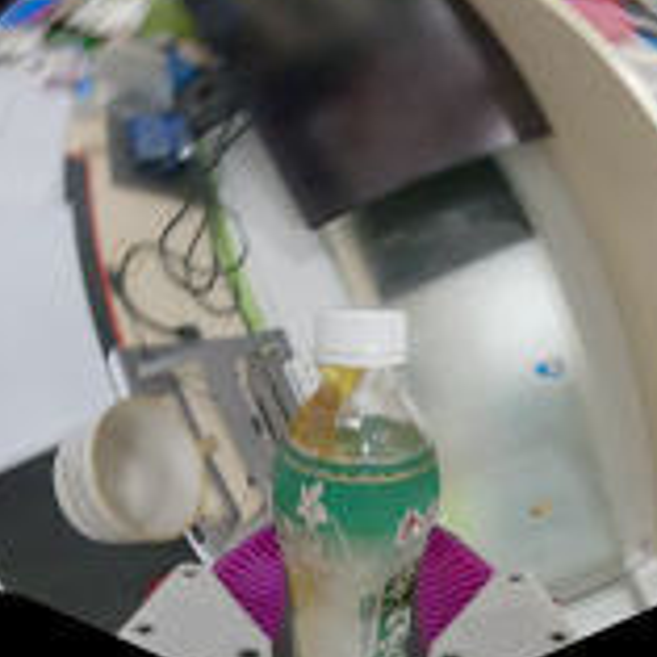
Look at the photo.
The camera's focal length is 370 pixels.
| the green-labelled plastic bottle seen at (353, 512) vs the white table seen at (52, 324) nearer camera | the green-labelled plastic bottle |
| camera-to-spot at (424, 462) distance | 9.8 centimetres |
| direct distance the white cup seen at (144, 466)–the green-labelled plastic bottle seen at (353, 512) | 21.5 centimetres |
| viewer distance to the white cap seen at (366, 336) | 10.0 centimetres |
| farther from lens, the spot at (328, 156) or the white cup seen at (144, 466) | the spot at (328, 156) |
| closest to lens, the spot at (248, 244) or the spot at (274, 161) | the spot at (274, 161) |
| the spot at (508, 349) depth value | 41.7 centimetres |
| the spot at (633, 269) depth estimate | 27.4 centimetres |
